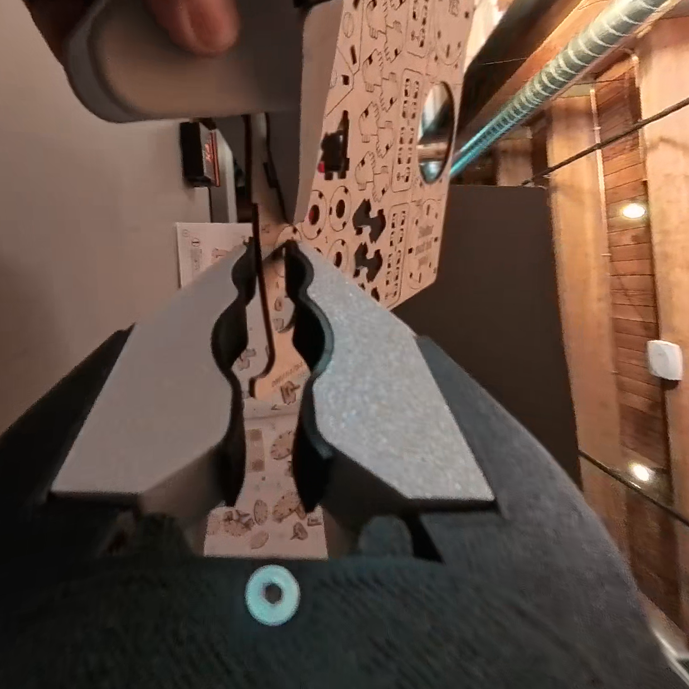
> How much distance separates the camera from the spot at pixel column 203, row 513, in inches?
Looks like 3.0 inches.
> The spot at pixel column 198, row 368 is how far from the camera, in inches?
It's roughly 3.3 inches from the lens.
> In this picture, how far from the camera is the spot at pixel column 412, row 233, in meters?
Approximately 0.241 meters.
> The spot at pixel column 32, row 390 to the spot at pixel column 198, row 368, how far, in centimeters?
About 13.4 centimeters, straight-line.
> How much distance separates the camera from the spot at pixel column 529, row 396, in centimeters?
I'd estimate 56.4 centimeters.
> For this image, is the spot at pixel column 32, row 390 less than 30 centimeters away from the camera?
Yes
